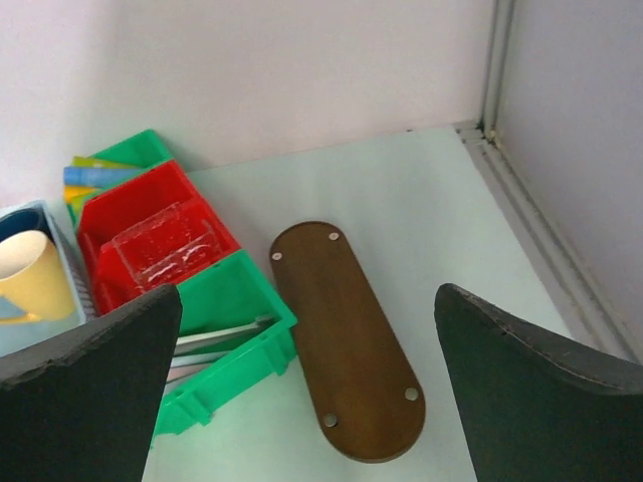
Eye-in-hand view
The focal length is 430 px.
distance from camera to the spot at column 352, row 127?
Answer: About 75.0 cm from the camera.
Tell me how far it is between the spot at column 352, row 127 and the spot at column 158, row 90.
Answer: ~32.2 cm
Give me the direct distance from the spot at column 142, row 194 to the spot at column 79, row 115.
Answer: roughly 19.7 cm
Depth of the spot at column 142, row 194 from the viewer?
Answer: Close to 62.4 cm.
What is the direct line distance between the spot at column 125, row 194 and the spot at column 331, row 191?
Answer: That's roughly 30.0 cm.
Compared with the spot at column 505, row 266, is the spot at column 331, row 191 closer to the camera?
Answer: nope
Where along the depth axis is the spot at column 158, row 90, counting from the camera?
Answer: I'd say 66.9 cm.
